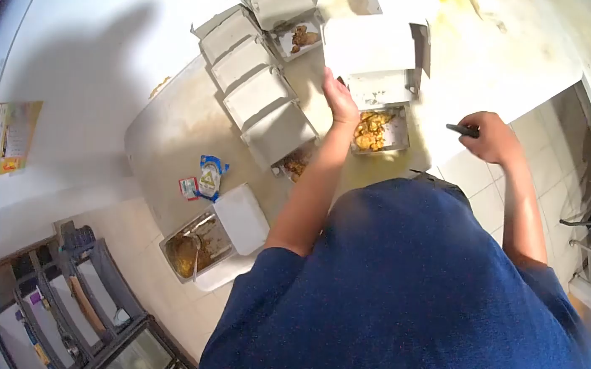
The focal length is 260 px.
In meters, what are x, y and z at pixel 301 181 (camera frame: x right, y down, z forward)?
(0.011, -0.005, 0.452)

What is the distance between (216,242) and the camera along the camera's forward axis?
846 mm

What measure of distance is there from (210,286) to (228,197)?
0.375m

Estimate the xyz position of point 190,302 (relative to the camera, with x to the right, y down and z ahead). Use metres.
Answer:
(-0.866, 0.876, 1.748)

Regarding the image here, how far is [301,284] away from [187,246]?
2.259 feet

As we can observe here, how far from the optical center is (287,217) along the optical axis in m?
0.434

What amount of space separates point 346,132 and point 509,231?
13.35 inches

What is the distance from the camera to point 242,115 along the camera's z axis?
738mm

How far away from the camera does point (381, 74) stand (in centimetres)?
53.6

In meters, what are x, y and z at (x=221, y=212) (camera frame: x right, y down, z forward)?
(-0.217, 0.076, 0.724)

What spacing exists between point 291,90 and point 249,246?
1.484 feet

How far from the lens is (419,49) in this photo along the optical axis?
37.6cm

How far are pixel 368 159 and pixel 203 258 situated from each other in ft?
2.150

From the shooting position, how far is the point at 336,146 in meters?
0.447

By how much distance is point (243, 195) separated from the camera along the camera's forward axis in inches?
28.26

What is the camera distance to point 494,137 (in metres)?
0.311

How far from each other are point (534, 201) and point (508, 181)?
2.47 inches

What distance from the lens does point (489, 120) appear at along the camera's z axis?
321mm
